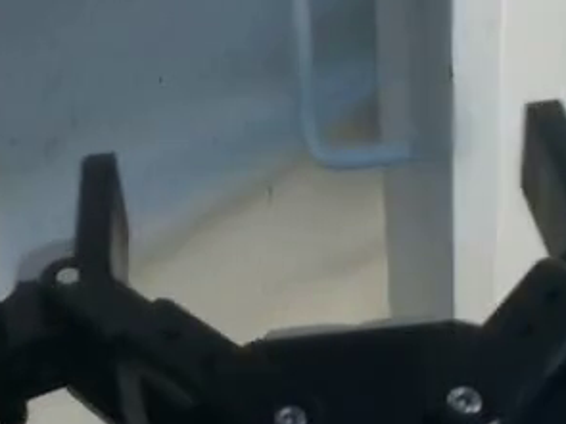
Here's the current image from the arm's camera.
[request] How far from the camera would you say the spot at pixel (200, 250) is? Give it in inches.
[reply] 22.2 inches
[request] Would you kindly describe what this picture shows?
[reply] A black two-fingered gripper is open in front of a pale, smooth surface with a light bluish bar-shaped handle near the top and a white vertical edge to the right.
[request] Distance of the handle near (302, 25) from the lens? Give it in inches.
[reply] 21.0 inches
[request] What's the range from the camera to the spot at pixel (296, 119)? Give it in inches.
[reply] 22.1 inches
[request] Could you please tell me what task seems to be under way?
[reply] Possibly reaching for a handle
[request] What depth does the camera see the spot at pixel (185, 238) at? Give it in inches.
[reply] 21.9 inches
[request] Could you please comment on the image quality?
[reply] The image is rather soft and blurry, with bluish shading over part of the pale surface.
